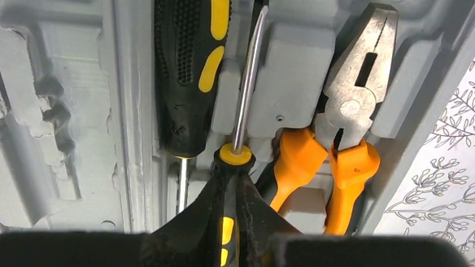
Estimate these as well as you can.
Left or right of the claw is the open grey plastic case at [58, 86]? left
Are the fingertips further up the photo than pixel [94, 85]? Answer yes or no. no
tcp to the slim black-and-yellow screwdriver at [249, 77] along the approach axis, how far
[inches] 0.3 in
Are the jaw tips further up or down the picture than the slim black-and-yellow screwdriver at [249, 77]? down
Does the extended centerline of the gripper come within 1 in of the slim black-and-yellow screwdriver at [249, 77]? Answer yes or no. no
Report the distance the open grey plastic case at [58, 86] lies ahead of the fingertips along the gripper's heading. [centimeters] 2.0 cm
